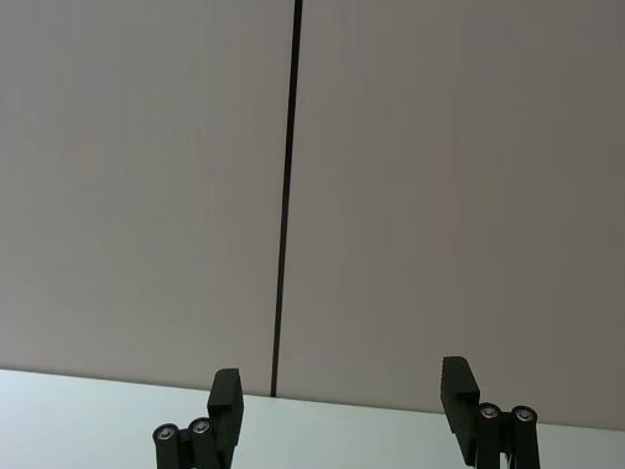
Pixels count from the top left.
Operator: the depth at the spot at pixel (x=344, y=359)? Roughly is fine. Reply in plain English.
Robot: Depth: 15 inches.
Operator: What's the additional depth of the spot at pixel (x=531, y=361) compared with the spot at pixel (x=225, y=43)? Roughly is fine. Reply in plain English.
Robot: It's 4 inches deeper.
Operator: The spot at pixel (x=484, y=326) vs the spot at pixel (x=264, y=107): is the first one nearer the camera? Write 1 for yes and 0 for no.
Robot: 0
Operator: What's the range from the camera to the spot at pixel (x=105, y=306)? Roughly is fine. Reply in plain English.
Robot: 14 inches, roughly.
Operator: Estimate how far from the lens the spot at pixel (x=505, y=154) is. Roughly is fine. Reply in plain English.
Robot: Roughly 12 inches from the viewpoint.
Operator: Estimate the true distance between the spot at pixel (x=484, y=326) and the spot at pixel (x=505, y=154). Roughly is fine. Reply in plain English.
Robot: About 5 inches.
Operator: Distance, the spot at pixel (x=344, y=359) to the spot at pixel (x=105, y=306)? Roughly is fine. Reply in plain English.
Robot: 7 inches
